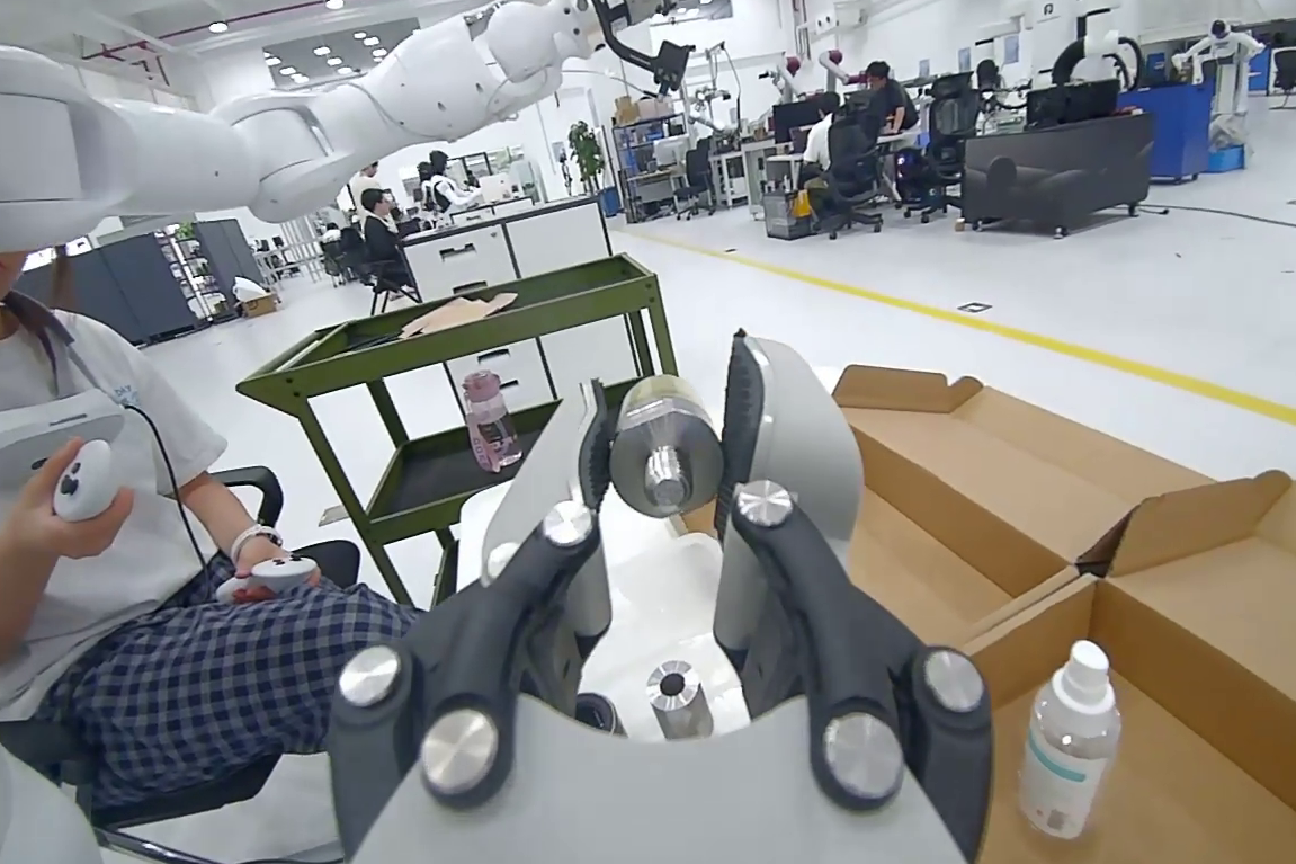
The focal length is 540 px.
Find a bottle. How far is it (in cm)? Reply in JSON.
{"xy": [1065, 739], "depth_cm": 23.3}
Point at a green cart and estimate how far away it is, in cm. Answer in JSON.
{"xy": [479, 340], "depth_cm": 93.2}
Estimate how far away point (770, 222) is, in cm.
488.5
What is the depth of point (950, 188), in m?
4.208
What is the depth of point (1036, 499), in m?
0.449
